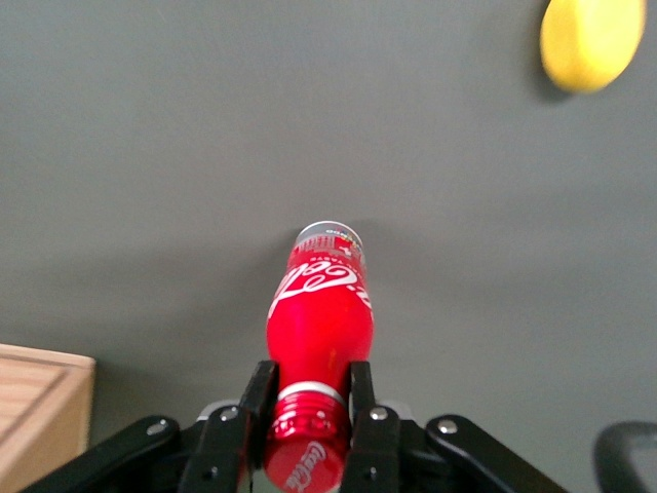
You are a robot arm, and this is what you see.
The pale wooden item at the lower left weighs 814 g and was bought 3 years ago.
**Question:** distance camera the bottle at column 320, row 319
**Answer:** 0.156 meters

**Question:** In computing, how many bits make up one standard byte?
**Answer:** Eight bits

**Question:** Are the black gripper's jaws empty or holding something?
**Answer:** The jaws are holding something between them.

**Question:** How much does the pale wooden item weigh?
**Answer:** The pale wooden item weighs 814 g.

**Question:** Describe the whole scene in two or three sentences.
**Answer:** A black gripper holds a red Coca-Cola bottle with its cap end towards the camera, over a plain grey surface. A smooth yellow object is partly in view at the top right, and the corner of a pale wooden item shows at the lower left. Part of a dark curved object appears at the lower right edge.

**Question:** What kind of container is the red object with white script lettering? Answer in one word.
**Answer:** Bottle

